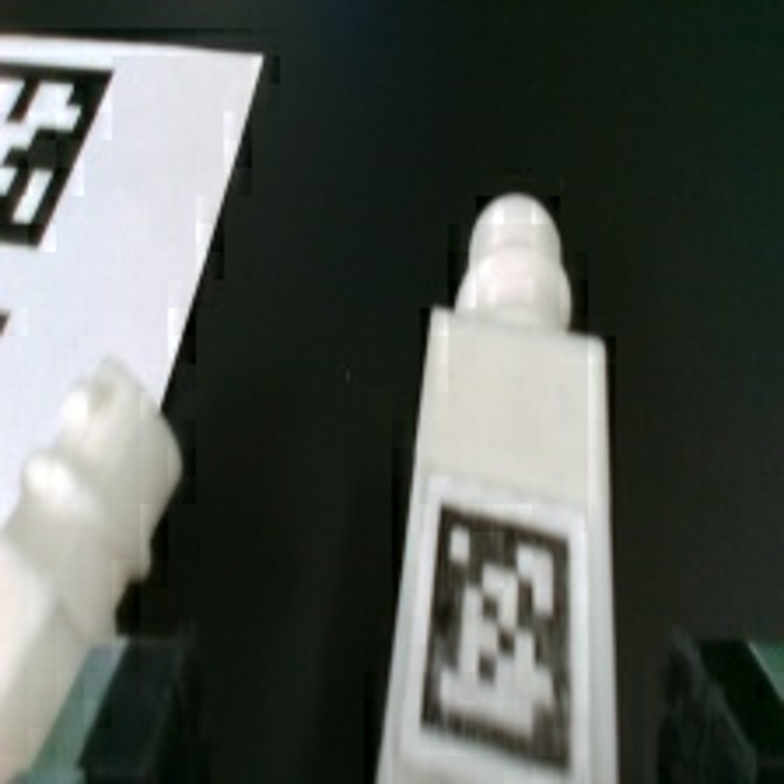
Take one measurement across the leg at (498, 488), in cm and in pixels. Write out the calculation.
Real size: about 3.0 cm
Endpoints: (414, 488), (607, 488)
Size in pixels = 607 - 414 = 193 px
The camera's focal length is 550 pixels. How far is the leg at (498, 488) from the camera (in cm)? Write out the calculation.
Distance = focal length * real size / size in pixels = 550 * 3.0 / 193 = 8.5 cm
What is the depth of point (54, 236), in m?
0.157
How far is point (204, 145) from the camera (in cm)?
17.0
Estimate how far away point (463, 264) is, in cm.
14.7
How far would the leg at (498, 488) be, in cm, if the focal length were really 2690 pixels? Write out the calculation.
Distance = focal length * real size / size in pixels = 2690 * 3.0 / 193 = 41.8 cm
